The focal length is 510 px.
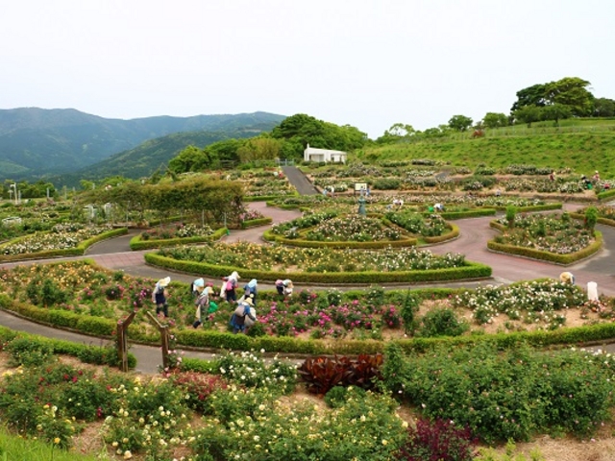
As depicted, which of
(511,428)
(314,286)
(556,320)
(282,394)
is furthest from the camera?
(314,286)

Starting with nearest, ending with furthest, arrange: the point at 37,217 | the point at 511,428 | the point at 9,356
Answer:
the point at 511,428 < the point at 9,356 < the point at 37,217

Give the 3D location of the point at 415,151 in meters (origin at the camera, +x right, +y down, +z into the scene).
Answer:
(15.70, -11.51, 74.06)

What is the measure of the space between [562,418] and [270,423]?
505cm

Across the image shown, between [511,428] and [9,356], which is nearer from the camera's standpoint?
[511,428]

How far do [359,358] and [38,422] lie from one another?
595cm

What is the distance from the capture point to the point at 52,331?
14828 millimetres

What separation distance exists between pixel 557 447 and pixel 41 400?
8.53 meters

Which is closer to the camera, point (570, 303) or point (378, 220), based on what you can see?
point (570, 303)

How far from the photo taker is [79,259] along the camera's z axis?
24328mm

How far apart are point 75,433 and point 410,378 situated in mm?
5926

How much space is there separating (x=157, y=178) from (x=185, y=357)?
56.9 meters

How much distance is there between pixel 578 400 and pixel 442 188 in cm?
3966

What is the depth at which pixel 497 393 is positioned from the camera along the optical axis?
27.7 ft

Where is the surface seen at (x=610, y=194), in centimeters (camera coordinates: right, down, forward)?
(2367, -281, 3981)

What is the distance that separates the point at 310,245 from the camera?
25.5 meters

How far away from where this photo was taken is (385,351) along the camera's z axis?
1025cm

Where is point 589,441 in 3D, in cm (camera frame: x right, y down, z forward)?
(461, 345, 834)

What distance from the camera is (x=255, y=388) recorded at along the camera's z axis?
32.0ft

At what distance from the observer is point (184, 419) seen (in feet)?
28.6

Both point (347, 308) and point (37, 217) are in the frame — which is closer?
point (347, 308)

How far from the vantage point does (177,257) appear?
22.8 meters

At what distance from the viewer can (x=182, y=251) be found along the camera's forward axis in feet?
76.1
